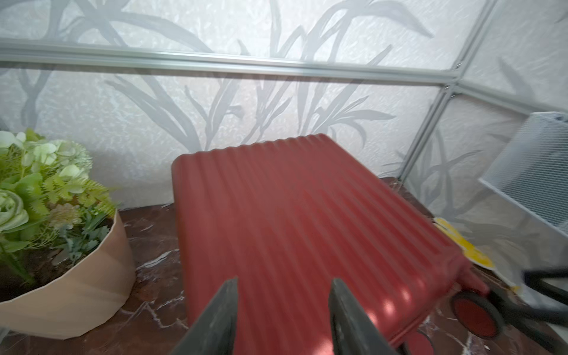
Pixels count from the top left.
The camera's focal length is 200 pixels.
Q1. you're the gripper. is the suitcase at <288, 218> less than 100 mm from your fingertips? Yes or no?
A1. no

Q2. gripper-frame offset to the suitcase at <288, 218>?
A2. 9 mm right; 103 mm down; 182 mm forward

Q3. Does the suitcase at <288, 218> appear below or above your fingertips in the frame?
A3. above

